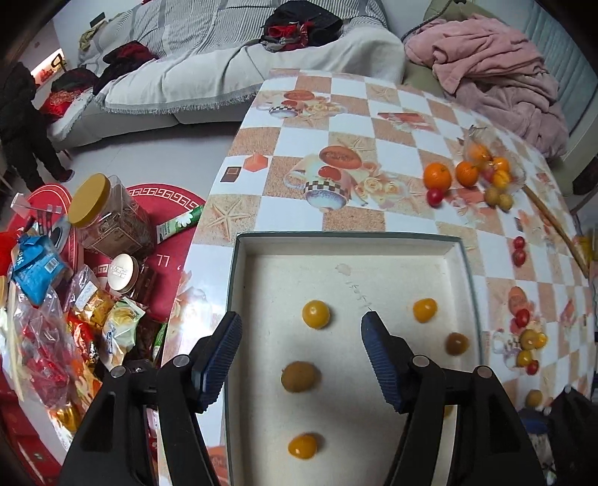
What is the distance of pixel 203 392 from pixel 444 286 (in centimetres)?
22.4

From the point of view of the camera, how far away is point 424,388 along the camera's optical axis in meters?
0.060

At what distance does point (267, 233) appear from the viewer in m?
0.183

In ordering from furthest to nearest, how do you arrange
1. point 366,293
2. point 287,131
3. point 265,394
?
point 287,131, point 366,293, point 265,394

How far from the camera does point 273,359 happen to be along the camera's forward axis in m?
0.171

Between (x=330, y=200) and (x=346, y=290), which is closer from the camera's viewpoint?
(x=346, y=290)

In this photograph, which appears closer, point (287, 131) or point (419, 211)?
point (419, 211)

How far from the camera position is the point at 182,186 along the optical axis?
0.948 metres

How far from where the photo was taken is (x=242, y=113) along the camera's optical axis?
839 mm

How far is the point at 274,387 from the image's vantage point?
0.162m

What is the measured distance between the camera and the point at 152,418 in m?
0.232

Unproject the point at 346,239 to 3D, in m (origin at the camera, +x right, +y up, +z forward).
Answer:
(0.038, 0.013, 0.189)

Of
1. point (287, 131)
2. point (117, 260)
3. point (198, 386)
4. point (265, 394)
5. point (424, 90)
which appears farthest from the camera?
point (424, 90)

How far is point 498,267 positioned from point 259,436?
319mm

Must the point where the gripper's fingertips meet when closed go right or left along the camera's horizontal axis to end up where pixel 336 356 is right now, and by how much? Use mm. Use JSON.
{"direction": "right", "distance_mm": 29}

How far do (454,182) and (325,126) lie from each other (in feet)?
0.665

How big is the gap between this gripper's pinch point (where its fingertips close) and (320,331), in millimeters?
60

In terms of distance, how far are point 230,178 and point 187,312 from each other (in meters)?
0.157

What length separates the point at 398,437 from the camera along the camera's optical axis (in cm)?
14.0

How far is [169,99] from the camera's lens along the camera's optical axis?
72.9cm

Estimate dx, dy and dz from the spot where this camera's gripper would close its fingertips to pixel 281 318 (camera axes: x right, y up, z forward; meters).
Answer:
(-0.016, -0.018, 0.055)

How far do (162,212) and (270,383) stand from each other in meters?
0.467

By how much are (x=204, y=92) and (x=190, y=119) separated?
8.82 inches

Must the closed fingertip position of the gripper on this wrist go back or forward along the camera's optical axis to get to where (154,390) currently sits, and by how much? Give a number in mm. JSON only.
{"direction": "back", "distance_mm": 71}

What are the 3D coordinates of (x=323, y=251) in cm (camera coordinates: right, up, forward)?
(2.0, 0.4, 20.4)

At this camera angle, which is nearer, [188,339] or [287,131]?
[188,339]

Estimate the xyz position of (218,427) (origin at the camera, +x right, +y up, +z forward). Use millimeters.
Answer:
(-71, -148, 147)
